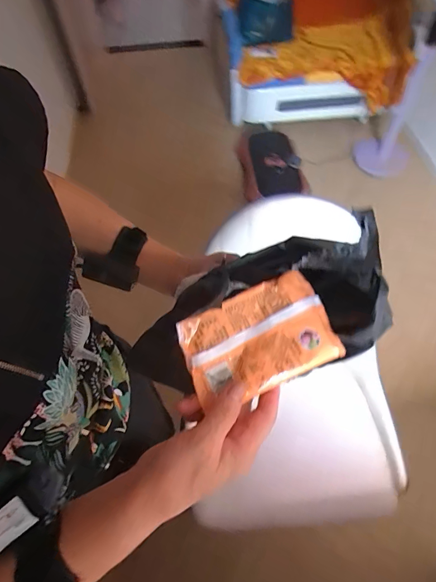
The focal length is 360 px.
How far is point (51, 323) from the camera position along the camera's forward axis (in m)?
0.392

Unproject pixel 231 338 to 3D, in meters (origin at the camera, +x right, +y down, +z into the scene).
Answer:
(0.013, 0.044, 0.328)

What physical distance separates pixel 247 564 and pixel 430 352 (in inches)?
42.62

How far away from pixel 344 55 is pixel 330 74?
0.643ft

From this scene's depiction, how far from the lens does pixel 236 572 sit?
116.8cm

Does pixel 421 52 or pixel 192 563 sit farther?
pixel 421 52

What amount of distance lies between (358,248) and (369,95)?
2.158 metres

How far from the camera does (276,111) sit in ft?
7.189

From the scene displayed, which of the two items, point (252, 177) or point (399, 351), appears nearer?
point (399, 351)

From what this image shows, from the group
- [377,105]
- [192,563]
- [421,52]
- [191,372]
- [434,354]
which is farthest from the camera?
[377,105]

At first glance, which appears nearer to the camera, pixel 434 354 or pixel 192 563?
pixel 192 563

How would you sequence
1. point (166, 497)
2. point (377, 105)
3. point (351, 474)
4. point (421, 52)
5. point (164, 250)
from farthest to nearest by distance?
1. point (377, 105)
2. point (421, 52)
3. point (351, 474)
4. point (164, 250)
5. point (166, 497)

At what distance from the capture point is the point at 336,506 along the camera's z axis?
2.513ft

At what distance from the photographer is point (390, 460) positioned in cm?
82.0

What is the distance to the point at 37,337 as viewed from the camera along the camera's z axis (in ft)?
1.289

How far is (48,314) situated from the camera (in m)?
0.389

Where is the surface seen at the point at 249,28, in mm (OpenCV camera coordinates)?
(187, -1546, 2102)

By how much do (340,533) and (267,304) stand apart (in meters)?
1.274

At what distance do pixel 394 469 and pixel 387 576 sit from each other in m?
0.568

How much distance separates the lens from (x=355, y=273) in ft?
0.931

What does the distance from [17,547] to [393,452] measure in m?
0.820

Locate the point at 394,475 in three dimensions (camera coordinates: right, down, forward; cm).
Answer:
(40.3, 42.2, 81.0)

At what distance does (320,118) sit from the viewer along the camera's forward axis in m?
2.204
